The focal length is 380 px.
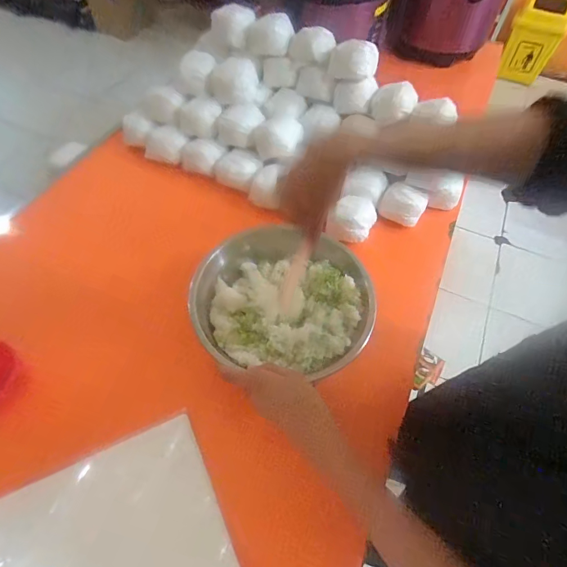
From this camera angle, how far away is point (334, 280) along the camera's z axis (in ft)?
1.689

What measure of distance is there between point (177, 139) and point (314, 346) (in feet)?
1.530

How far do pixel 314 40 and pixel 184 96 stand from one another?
0.806 feet

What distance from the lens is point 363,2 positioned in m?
0.738

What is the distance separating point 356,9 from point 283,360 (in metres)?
0.712

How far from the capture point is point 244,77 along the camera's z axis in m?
0.687

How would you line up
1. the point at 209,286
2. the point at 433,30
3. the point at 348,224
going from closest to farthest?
the point at 209,286, the point at 348,224, the point at 433,30

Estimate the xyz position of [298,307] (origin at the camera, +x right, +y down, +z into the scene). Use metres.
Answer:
(0.020, 0.033, 0.508)

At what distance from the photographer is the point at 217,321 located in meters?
0.498

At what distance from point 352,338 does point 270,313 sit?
110mm

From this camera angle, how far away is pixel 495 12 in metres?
0.951

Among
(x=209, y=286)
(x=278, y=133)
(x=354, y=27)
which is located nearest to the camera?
(x=209, y=286)

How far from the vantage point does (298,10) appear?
0.779 meters

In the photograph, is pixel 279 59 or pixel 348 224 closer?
pixel 348 224

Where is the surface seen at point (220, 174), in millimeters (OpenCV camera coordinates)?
(-110, -191, 669)

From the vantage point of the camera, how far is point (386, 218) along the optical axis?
650 millimetres

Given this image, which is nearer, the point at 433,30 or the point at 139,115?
the point at 139,115

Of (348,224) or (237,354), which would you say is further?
(348,224)

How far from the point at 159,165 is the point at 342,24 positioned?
1.586 ft

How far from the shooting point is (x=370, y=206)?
0.622 metres

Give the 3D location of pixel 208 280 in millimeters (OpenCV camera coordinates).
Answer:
(-102, -3, 525)

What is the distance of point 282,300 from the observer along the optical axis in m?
0.511

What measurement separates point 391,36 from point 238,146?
22.63 inches
